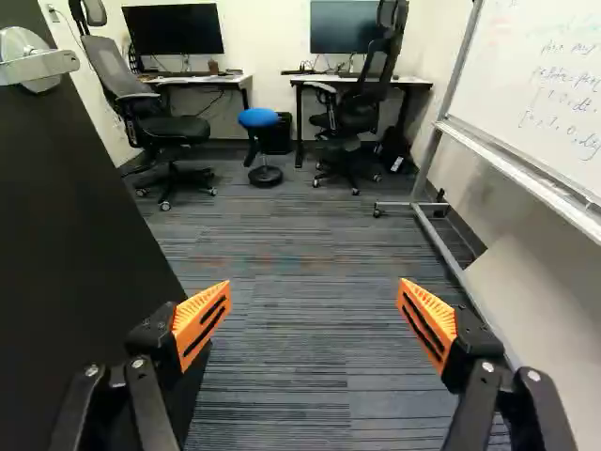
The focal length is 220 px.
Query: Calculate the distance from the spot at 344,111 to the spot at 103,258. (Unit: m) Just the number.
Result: 1.73
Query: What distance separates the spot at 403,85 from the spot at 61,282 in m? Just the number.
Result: 2.49
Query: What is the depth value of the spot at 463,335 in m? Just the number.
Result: 0.12
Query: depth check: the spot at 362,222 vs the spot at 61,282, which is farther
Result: spot at 362,222
